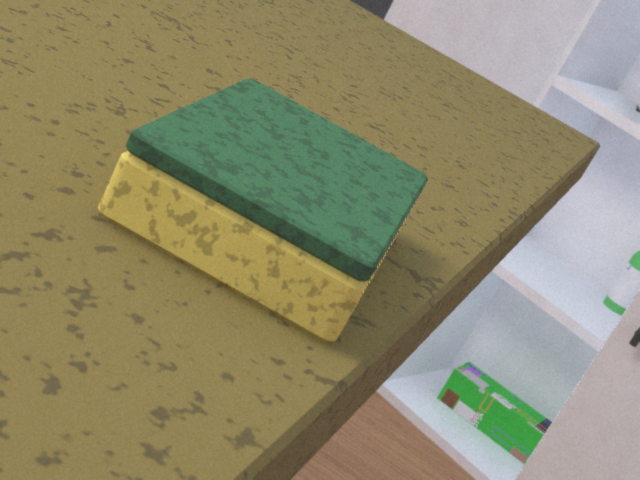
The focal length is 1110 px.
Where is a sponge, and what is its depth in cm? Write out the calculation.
Position in the image: (265, 202)
Opposite edges: (140, 126), (381, 262)
Apparent size = sqrt((381 - 140)**2 + (262 - 126)**2) = 277 px
Physical size ~ 7.1 cm
Depth = focal length * physical size / apparent size = 1110 * 7.1 / 277 = 28.5 cm
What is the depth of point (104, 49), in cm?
42.5
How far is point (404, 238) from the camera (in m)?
0.393
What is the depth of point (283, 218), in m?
0.278
